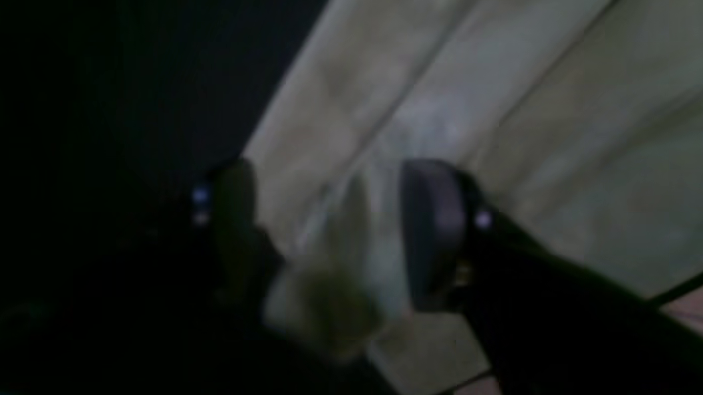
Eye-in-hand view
1. Measure how far the spot at pixel (335, 133) and the spot at pixel (273, 62) are from each other. Answer in meters.
0.044
2. Measure how far the spot at pixel (233, 5) and the spot at pixel (443, 98) are from each other. Answer in meters.
0.105
3. Measure how far the spot at pixel (653, 11) and the spot at pixel (383, 20) are from each other. Answer in meters.
0.089
4. As seen in the photo, which lies farther from the camera: the spot at pixel (335, 133) or the spot at pixel (383, 20)?
spot at pixel (335, 133)
5. Depth estimate for the spot at pixel (273, 62), please. Answer in meters.
0.167
6. Is the spot at pixel (443, 98) nearer than 0.07 meters to the camera or not?
No
